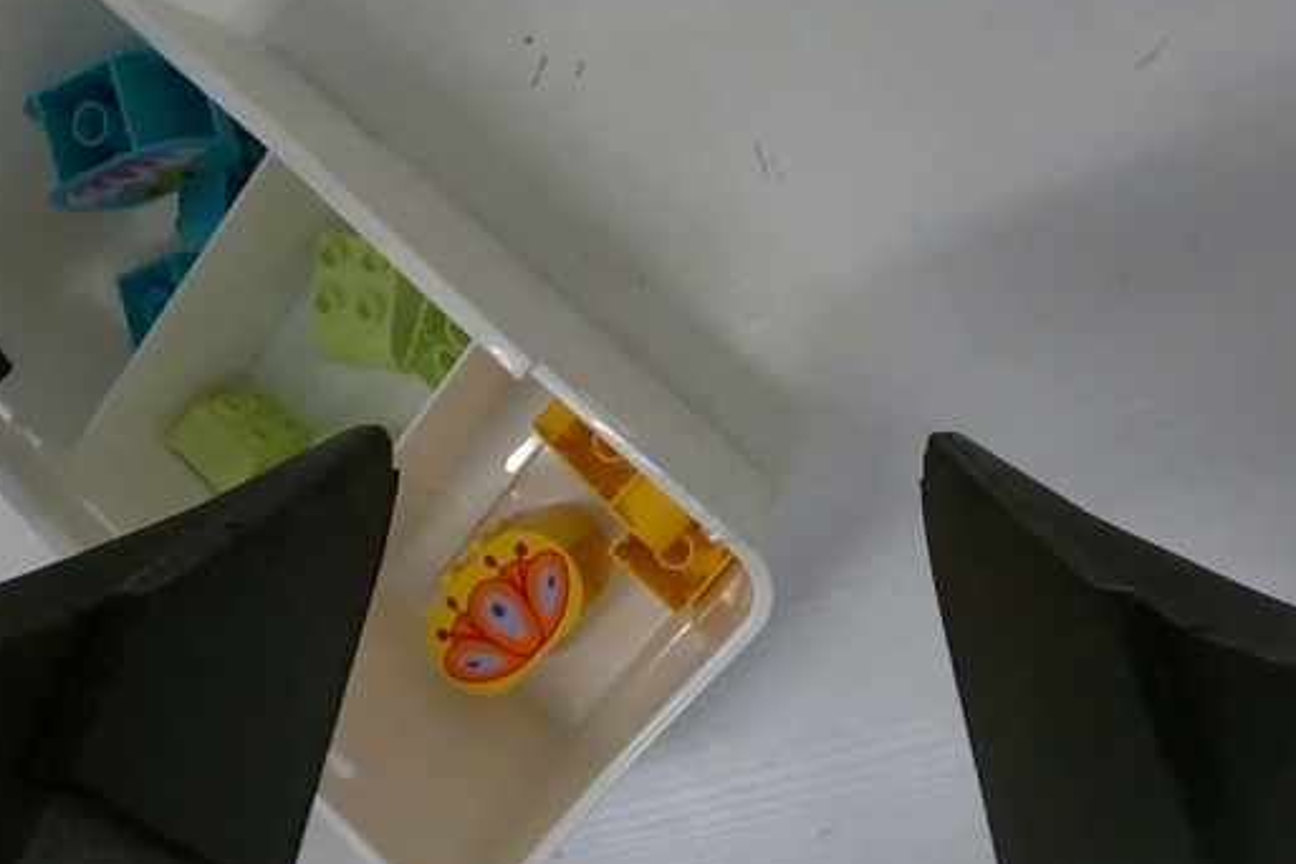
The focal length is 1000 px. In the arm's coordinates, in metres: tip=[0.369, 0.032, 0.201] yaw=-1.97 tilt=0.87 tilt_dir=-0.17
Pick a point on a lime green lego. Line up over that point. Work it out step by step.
Lime green lego: at (233, 435)
Where the gripper would land: (824, 369)
Offset right in the image ≈ -0.200 m
Offset up in the image ≈ -0.025 m
Image right, in the arm's axes = (cos(yaw), sin(yaw)) = (cos(-1.97), sin(-1.97)) = (-0.389, -0.921)
Image up, in the arm's axes = (-sin(yaw), cos(yaw)) = (0.921, -0.389)
Move = offset right × image right + offset up × image up = -0.200 × (-0.389, -0.921) + (-0.025) × (0.921, -0.389) = (0.055, 0.194) m
New position = tip + move = (0.369, 0.032) + (0.055, 0.194) = (0.424, 0.226) m
Distance to move = √(0.055² + 0.194²) = 0.202 m
Lined up before the move (within 0.02 m)? 0.202 ≥ 0.02, so no
